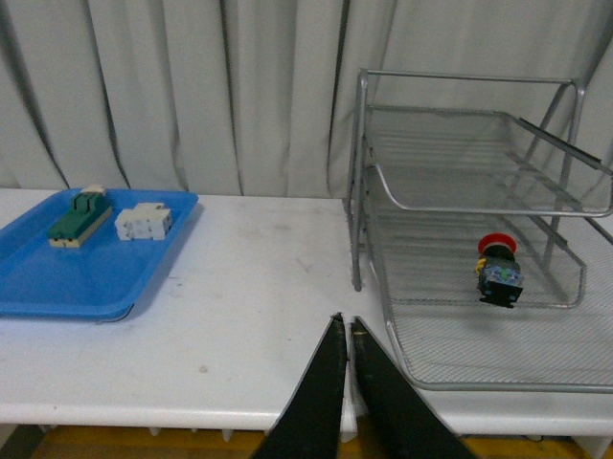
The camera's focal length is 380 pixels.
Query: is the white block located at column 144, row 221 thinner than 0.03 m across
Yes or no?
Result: No.
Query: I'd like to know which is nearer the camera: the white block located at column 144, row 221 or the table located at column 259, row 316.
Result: The table.
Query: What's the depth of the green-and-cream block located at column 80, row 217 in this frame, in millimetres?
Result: 608 mm.
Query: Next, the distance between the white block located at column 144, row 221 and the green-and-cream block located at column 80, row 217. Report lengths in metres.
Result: 0.116 m.
